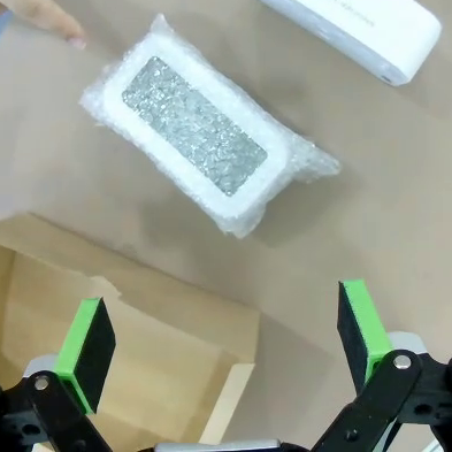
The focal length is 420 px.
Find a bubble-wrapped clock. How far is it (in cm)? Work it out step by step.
Pixel: (200, 133)
Endpoints: (171, 177), (245, 92)
Size in pixels = √((245 − 171)² + (177 − 92)²) = 113 px
Physical size ≈ 7.8 cm
Depth = focal length × physical size ÷ size in pixels = 420 × 7.8 ÷ 113 = 29.0 cm
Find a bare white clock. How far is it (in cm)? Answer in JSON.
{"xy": [344, 2], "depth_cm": 24.5}
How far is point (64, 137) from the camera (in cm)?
36.1
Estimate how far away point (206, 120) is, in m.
0.28
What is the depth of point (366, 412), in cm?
8.0
